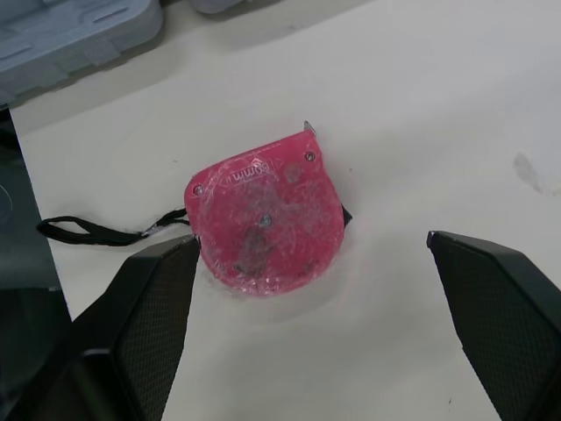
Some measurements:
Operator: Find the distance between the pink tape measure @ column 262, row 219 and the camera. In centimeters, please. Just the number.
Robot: 13.4
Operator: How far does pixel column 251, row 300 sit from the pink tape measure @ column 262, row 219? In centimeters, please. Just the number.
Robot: 3.5
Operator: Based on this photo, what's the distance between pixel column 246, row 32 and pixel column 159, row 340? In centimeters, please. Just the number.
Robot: 15.3
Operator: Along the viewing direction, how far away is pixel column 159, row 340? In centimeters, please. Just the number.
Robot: 6.8
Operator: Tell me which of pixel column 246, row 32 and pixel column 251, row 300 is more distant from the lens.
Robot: pixel column 246, row 32
